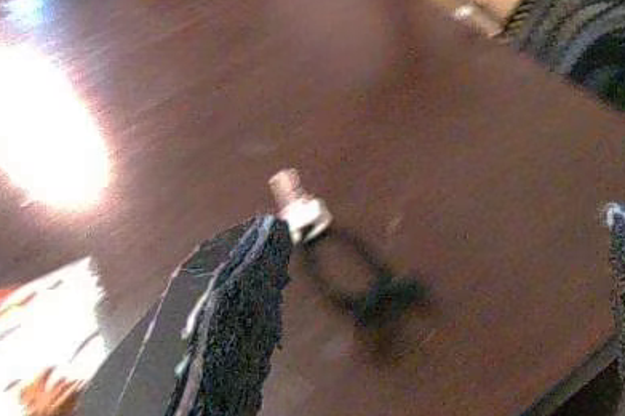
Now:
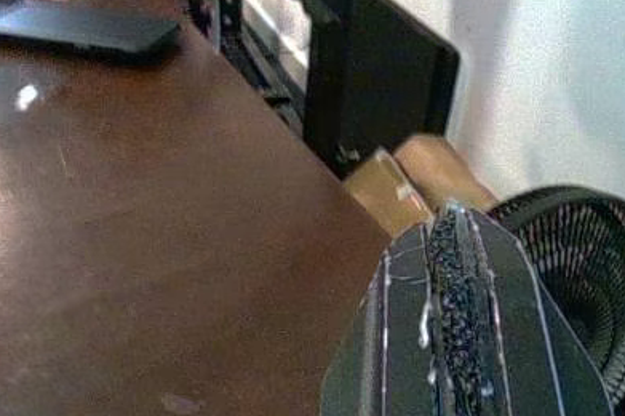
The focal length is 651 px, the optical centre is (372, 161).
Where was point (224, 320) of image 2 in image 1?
[288, 82]
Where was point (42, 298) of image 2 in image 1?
[135, 97]
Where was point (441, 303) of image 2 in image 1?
on the gripper
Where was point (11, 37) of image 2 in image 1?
out of view
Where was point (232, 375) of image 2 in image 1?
[302, 116]
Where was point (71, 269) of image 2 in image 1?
[153, 74]
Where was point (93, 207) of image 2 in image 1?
[160, 28]
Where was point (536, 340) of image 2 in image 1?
on the gripper
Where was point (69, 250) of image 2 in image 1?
[148, 61]
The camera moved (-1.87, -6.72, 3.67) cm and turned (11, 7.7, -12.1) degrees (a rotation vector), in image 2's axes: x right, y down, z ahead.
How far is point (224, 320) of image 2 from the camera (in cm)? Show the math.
Same point in image 1: (288, 82)
Lens distortion: small
Corrected for the turn = (288, 82) rotated by (-11, -7.7, 12.1) degrees = (204, 181)
Disparity in y = 181 − 320 = -139 px
Pixels from centre = 181 − 161 = 20 px
Depth = (focal length × move down − pixels from centre × move ahead) ÷ disparity = (651 × (-6.72) − 20 × 3.67) ÷ (-139) = (-4374.72 − 73.4) ÷ (-139) = -4448.12 ÷ (-139) = 32.0 cm
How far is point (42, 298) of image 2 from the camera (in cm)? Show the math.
Same point in image 1: (135, 97)
Lens distortion: small
Corrected for the turn = (135, 97) rotated by (-11, -7.7, 12.1) degrees = (40, 161)
Disparity in y = 161 − 298 = -137 px
Pixels from centre = 161 − 161 = 0 px
Depth = (focal length × move down − pixels from centre × move ahead) ÷ disparity = (651 × (-6.72) − 0 × 3.67) ÷ (-137) = (-4374.72 − 0) ÷ (-137) = -4374.72 ÷ (-137) = 31.9 cm
